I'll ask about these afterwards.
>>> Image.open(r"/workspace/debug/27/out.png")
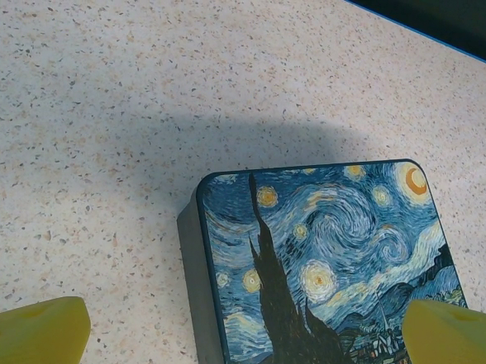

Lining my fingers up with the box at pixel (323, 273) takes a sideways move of 44 mm to the right.
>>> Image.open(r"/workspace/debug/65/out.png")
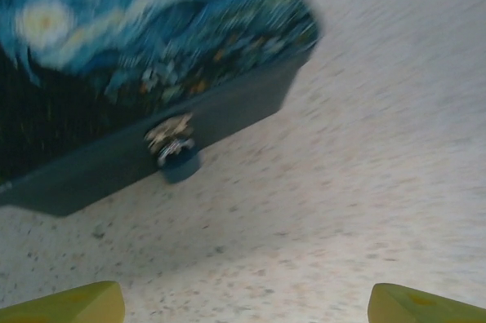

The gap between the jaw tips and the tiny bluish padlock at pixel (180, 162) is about 99 mm.
